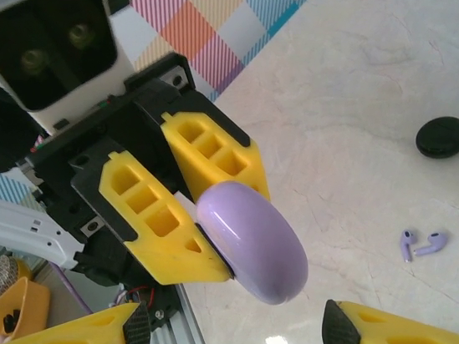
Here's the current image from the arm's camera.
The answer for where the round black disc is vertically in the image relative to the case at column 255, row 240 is up.
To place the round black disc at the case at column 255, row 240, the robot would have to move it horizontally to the left in the image.
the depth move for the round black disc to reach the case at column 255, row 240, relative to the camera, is closer
